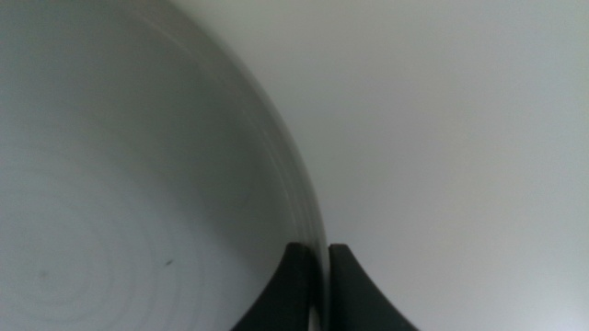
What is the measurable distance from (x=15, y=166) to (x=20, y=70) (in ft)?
0.088

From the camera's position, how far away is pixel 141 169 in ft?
0.378

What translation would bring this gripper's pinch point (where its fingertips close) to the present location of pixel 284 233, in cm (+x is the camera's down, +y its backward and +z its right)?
(-1.3, 0.0, -0.8)

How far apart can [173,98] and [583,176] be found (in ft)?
0.365

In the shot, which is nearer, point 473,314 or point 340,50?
point 340,50

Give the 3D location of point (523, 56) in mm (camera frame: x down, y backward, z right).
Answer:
(-28, -104, 58)

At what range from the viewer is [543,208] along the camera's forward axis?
0.378 feet

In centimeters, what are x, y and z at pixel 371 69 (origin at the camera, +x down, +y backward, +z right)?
(-2.5, -10.7, 2.1)

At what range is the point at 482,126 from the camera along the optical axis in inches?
4.33

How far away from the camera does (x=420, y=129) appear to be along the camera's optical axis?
0.111 metres

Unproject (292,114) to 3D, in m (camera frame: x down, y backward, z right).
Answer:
(-0.014, -0.112, 0.001)

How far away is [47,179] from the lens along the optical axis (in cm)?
11.7

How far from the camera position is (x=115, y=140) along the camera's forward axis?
114 millimetres

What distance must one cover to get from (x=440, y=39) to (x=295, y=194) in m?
0.055

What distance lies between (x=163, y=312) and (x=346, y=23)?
3.84 inches

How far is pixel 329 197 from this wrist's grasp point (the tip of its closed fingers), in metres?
0.024

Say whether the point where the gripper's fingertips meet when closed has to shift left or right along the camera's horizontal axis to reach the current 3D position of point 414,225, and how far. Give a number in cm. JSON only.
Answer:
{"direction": "right", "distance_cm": 2.9}

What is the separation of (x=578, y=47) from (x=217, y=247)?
0.352 ft

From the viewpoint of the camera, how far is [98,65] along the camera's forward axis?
0.358 ft

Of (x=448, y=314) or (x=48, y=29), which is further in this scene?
(x=448, y=314)

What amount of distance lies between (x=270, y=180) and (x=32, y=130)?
2.60 inches

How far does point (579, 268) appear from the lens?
0.119 metres

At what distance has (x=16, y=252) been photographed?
12.2 centimetres
